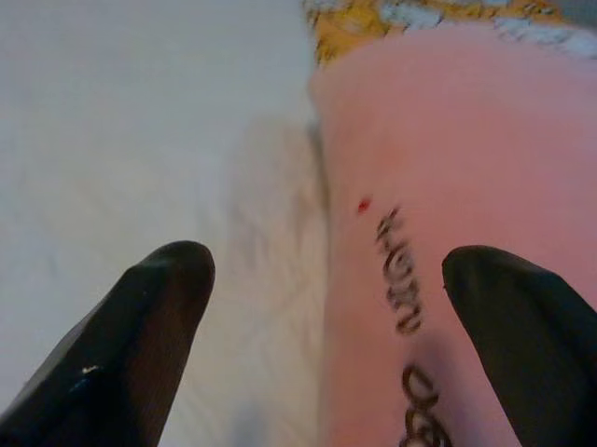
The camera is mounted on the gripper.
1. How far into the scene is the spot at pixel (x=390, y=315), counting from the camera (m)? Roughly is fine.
0.16 m.
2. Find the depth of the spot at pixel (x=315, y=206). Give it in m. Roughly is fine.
0.35 m.
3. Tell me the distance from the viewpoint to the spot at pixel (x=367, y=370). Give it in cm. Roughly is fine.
16 cm.
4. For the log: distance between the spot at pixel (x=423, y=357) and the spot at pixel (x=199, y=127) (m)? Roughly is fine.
0.34 m.
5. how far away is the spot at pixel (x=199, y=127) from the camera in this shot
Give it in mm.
404 mm.
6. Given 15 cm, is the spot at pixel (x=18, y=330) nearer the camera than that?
No.
